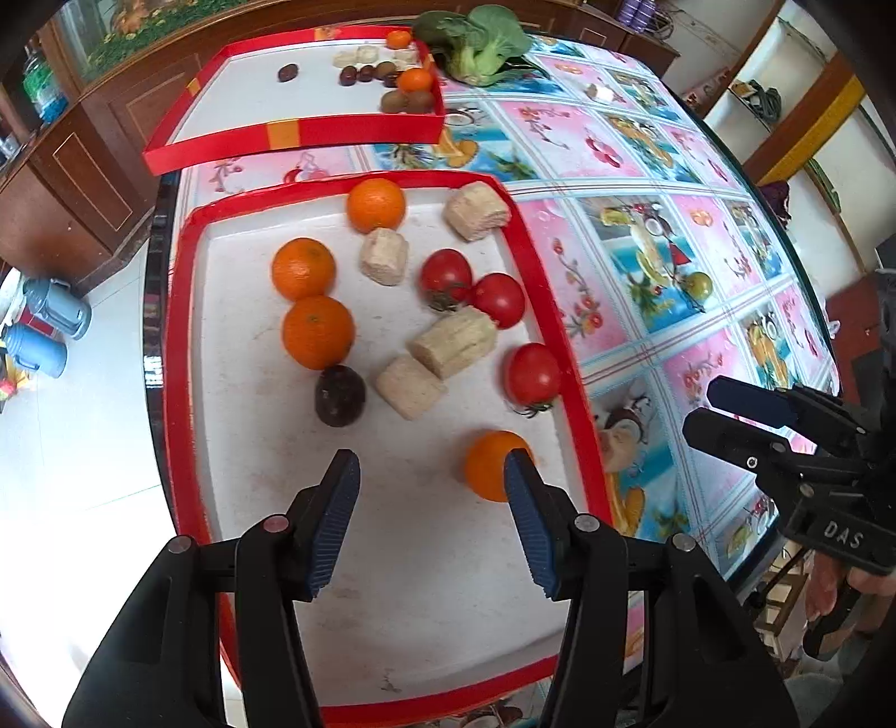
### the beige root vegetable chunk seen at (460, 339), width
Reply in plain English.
The breadth of the beige root vegetable chunk seen at (460, 339) is about 1.0 inches.

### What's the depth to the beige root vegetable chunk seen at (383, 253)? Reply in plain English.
Looking through the camera, the beige root vegetable chunk seen at (383, 253) is about 6.8 inches away.

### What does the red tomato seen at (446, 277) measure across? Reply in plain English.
Side to side, the width of the red tomato seen at (446, 277) is about 1.1 inches.

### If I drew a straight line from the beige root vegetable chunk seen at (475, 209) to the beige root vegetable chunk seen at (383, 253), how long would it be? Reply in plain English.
The segment joining the beige root vegetable chunk seen at (475, 209) and the beige root vegetable chunk seen at (383, 253) has a length of 2.4 inches.

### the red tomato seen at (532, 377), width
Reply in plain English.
The breadth of the red tomato seen at (532, 377) is about 1.2 inches.

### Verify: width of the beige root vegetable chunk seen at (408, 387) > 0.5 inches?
Yes

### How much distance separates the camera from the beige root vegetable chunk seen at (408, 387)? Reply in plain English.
The beige root vegetable chunk seen at (408, 387) appears at a camera distance of 6.1 inches.

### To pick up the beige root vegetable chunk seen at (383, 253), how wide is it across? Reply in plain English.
From the image, the width of the beige root vegetable chunk seen at (383, 253) is estimated at 1.0 inches.

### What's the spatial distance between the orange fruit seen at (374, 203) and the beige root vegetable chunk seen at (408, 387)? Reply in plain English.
A string stretched from the orange fruit seen at (374, 203) to the beige root vegetable chunk seen at (408, 387) would measure 4.2 inches.

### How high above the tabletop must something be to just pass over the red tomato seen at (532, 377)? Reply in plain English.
The top of the red tomato seen at (532, 377) is 1.2 inches above the tabletop.

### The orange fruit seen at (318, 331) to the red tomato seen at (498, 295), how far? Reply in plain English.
The straight-line distance between the orange fruit seen at (318, 331) and the red tomato seen at (498, 295) is 3.6 inches.

